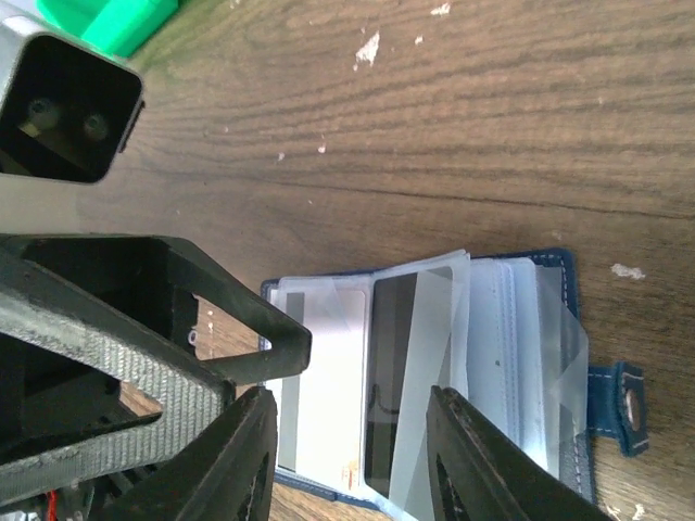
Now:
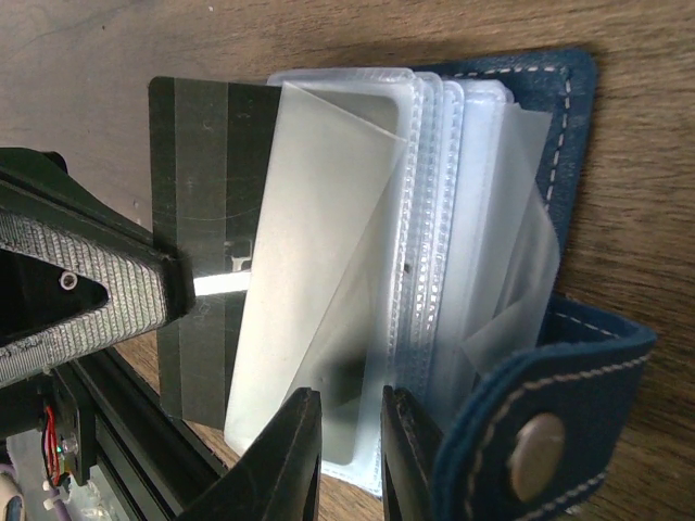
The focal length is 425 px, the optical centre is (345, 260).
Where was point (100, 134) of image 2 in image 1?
hidden
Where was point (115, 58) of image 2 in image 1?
[212, 206]
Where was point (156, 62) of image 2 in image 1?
[254, 220]
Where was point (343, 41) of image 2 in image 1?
[406, 247]
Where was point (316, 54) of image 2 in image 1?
[387, 250]
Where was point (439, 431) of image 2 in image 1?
on the gripper
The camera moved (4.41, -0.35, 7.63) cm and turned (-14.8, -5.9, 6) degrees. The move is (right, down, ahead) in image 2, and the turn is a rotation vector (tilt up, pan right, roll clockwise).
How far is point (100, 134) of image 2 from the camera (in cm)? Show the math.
Same point in image 1: hidden, so can't triangulate
Depth ~ 23.4 cm
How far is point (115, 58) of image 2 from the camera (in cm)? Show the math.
Same point in image 1: (212, 206)
Lens distortion: small
With the camera's turn undone = (212, 206) rotated by (14.8, 5.9, -6) degrees = (241, 104)
Disparity in x = 241 - 115 = 126 px
Pixels from centre = 241 - 345 = -104 px
Depth = (focal length * move right - pixels from centre * move ahead) / disparity = (425 * 4.41 - (-104) * 7.63) / 126 = (1874.25 - (-793.52)) / 126 = 2667.77 / 126 = 21.2 cm
